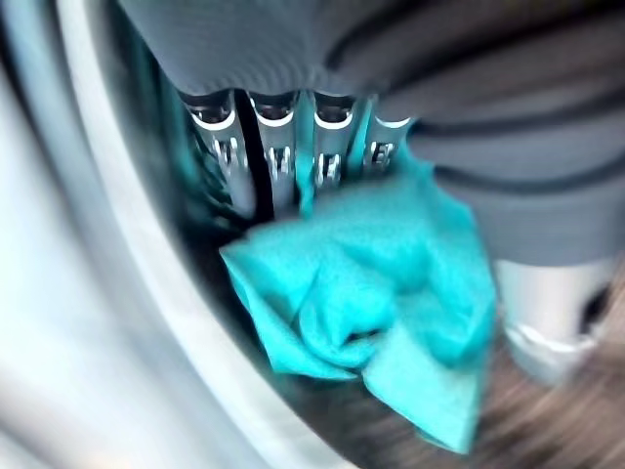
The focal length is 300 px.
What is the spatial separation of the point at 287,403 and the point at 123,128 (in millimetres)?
119

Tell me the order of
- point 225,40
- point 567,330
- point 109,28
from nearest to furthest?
point 225,40 < point 567,330 < point 109,28

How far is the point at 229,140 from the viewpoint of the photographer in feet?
0.36

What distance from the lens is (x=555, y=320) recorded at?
0.286 ft

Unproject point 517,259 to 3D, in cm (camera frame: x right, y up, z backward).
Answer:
(5.4, -0.2, -8.3)

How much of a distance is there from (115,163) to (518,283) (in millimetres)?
145

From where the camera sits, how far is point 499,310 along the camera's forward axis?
10.3 cm

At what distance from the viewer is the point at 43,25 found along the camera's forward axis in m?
0.10

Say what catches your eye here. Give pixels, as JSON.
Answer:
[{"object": "teal cloth", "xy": [371, 294]}]

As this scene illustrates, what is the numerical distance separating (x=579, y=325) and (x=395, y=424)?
0.07 m

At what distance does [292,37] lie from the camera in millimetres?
61

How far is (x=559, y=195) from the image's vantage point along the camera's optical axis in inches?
2.48

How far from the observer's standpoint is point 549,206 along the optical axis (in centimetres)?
6.7

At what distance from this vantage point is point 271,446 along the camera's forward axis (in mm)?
127

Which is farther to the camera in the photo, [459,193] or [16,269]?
[16,269]

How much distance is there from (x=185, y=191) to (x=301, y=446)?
0.391 feet

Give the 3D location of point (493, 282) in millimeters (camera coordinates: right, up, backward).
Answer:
(56, -10, -97)
